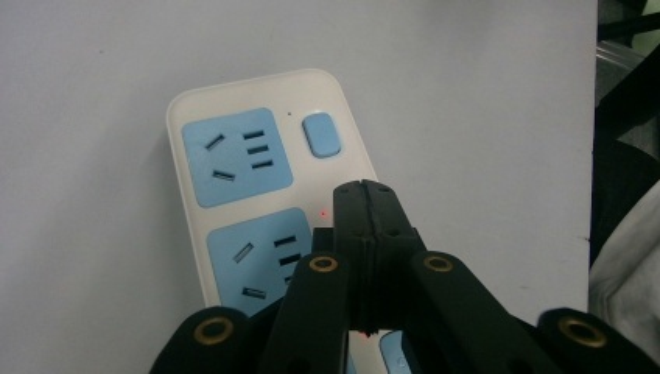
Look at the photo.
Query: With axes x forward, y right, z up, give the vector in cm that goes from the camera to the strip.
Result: (12.4, -3.5, 1.1)
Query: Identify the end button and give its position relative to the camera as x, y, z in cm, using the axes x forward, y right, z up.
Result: (13.2, -0.3, 2.0)
